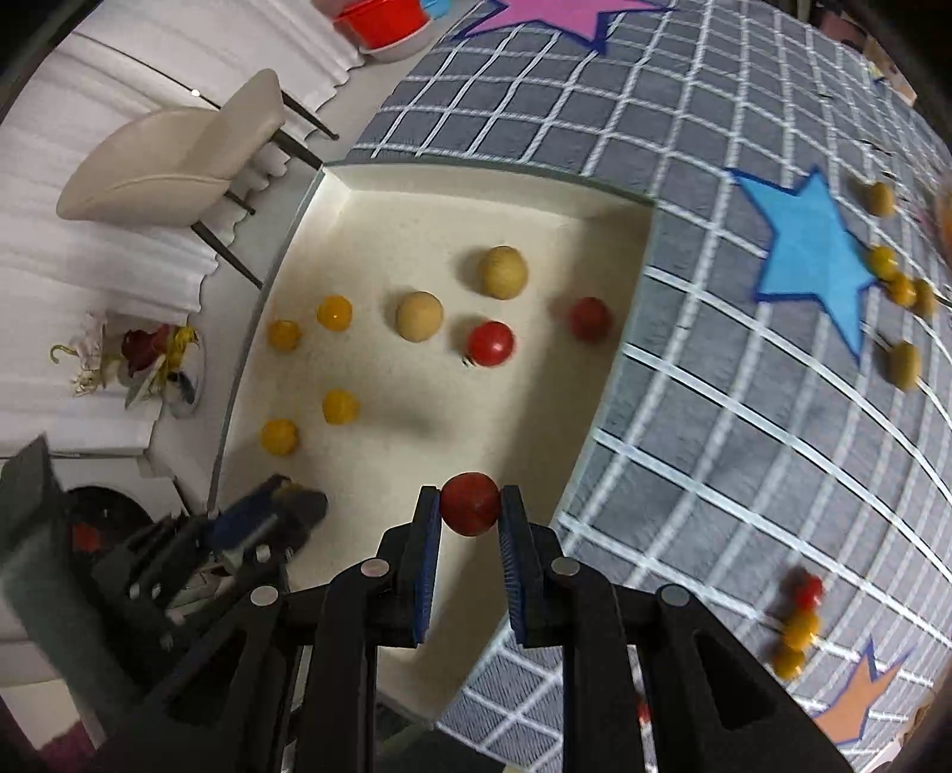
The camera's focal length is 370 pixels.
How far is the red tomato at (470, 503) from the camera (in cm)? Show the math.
Real size: about 2.1 cm
Edge pixels: (470, 472), (470, 537)
Size in pixels = 537 - 472 = 65 px
Depth = focal length * real size / size in pixels = 370 * 2.1 / 65 = 12.0 cm
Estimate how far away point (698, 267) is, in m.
0.149
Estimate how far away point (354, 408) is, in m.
0.197
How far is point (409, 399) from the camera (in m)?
0.194
